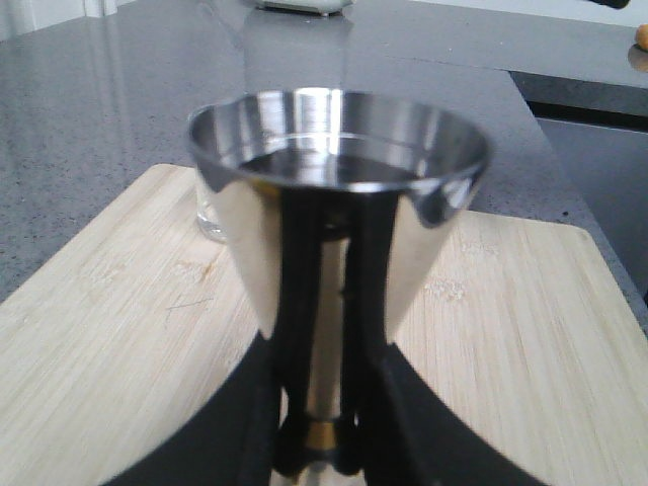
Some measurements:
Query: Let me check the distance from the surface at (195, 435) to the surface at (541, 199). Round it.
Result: approx 36 cm
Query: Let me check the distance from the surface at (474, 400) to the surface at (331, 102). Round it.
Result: approx 14 cm
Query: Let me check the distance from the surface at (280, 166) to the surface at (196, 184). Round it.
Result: approx 22 cm
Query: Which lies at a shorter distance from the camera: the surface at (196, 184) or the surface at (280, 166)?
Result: It looks like the surface at (280, 166) is nearer.
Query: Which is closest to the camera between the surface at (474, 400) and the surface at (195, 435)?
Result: It's the surface at (195, 435).
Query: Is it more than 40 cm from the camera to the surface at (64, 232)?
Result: no
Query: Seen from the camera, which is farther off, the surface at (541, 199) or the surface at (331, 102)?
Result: The farther one is the surface at (541, 199).
